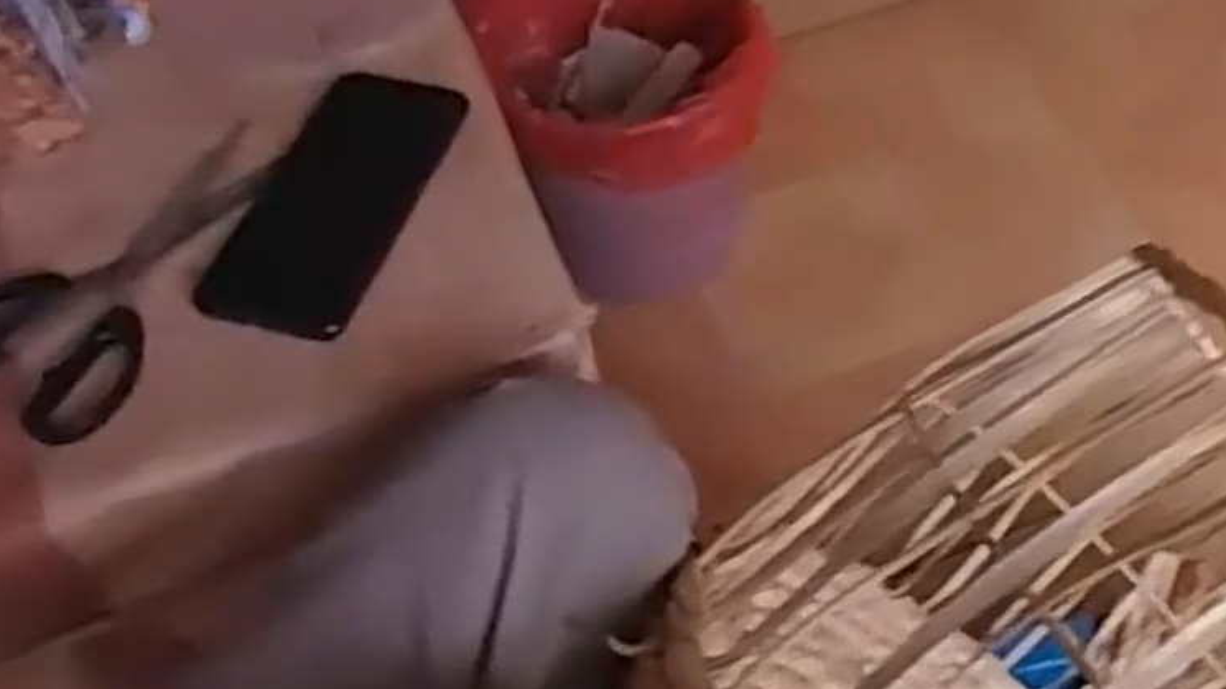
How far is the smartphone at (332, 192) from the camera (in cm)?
65.1
